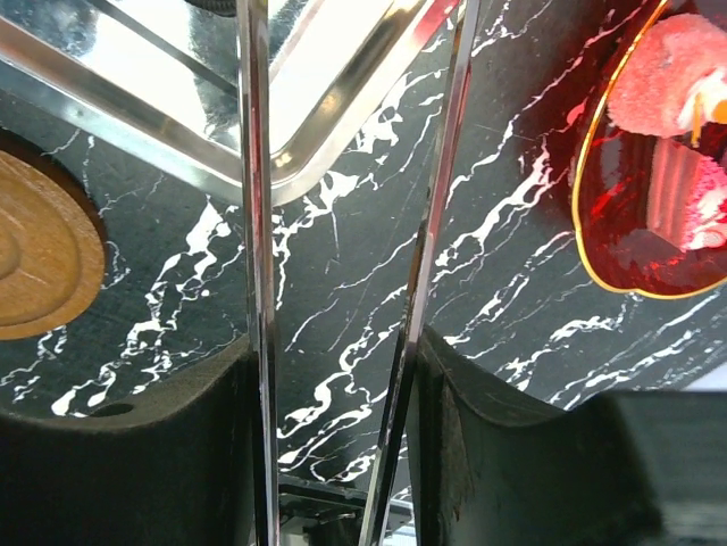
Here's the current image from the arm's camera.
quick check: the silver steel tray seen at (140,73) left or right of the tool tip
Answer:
left
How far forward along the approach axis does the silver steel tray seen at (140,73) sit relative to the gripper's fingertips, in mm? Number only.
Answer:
91
